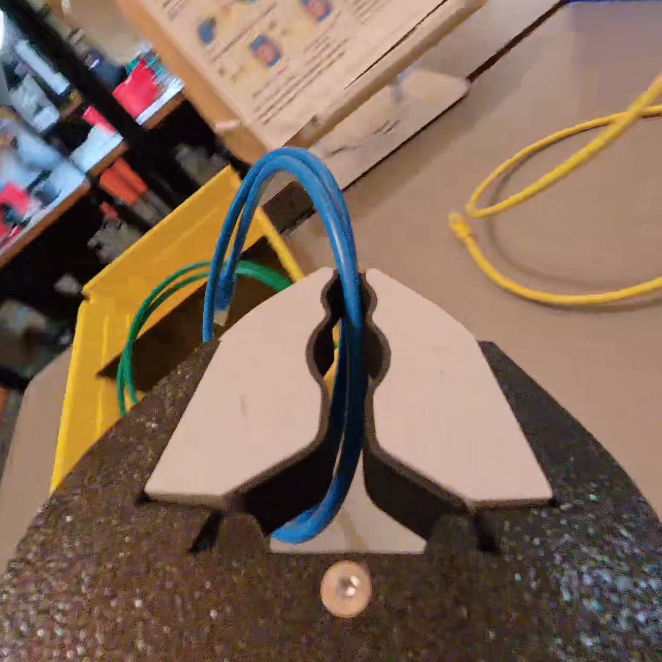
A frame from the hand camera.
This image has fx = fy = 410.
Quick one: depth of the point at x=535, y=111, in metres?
It's about 0.386 metres away.
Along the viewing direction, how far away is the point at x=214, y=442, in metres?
It's 0.073 metres away.
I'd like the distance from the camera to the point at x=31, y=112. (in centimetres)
Approximately 216.2 centimetres.
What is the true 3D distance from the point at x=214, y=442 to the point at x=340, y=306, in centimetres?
Straight line: 6.2 centimetres.
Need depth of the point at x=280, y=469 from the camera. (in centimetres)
It's 6.8 centimetres away.
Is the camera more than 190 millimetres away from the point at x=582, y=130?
yes
